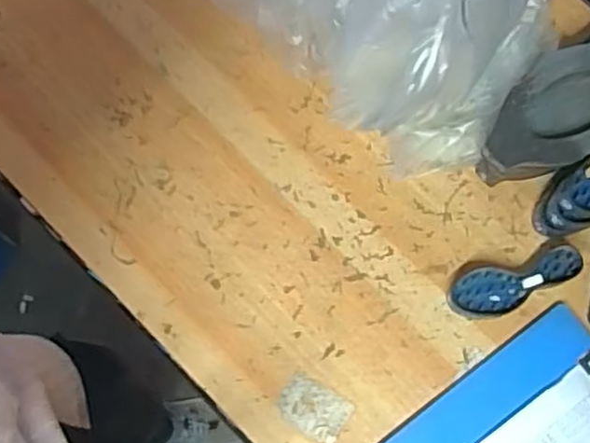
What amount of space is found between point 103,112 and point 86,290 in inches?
31.19

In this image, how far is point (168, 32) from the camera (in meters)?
0.81

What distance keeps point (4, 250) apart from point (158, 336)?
34.49 inches

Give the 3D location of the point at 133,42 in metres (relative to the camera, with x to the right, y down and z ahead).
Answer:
(-0.181, -0.201, 0.816)

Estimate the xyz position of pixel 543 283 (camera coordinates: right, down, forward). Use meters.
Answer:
(0.249, 0.062, 0.674)

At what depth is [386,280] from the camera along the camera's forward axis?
2.342ft

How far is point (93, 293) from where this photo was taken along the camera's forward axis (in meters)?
1.50

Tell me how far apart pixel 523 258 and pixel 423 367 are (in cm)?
15.5

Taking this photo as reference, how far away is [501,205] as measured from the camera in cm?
72.4

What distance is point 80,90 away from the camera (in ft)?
2.62

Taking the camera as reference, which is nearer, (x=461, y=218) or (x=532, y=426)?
(x=532, y=426)

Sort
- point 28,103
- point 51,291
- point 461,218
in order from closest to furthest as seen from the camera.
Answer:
1. point 461,218
2. point 28,103
3. point 51,291

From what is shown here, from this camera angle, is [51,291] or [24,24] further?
[51,291]

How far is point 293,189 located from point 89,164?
22.2cm

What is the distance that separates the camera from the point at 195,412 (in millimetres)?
1355

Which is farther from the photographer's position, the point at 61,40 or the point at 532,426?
the point at 61,40

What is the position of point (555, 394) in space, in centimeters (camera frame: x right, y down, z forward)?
(25.7, 17.0, 65.6)

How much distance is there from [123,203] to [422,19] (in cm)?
42.4

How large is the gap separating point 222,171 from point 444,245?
25.1 centimetres

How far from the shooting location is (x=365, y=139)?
75.4cm

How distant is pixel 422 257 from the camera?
71.7 cm

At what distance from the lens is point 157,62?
806 mm

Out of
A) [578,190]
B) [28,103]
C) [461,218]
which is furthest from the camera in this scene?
[28,103]
